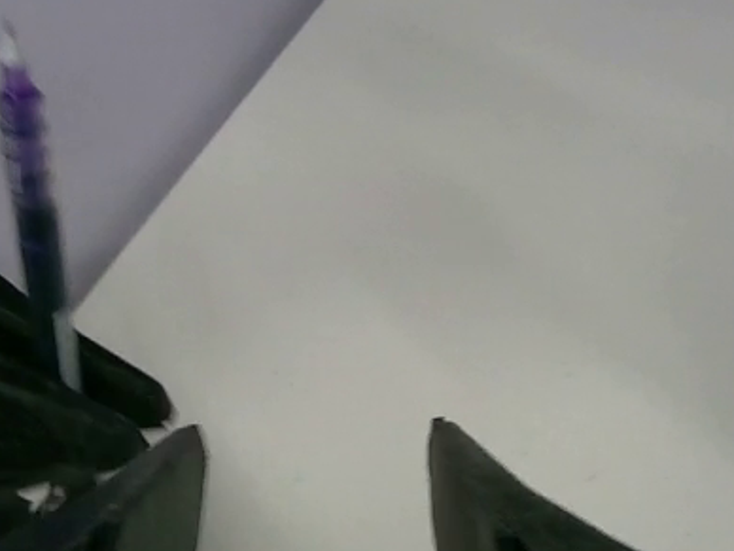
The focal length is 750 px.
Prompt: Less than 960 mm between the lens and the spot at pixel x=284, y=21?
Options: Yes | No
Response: Yes

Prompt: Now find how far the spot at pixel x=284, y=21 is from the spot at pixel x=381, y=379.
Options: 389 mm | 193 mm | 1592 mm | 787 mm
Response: 389 mm

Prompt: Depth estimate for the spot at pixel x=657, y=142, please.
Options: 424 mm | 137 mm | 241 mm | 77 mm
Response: 424 mm

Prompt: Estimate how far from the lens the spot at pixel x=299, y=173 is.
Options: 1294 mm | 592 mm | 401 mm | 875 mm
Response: 592 mm

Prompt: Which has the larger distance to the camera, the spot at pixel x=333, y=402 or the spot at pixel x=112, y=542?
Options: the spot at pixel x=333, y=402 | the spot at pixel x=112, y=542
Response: the spot at pixel x=333, y=402

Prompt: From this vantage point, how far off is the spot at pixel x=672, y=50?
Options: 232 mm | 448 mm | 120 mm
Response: 448 mm

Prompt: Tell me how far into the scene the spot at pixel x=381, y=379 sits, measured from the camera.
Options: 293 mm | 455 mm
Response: 455 mm

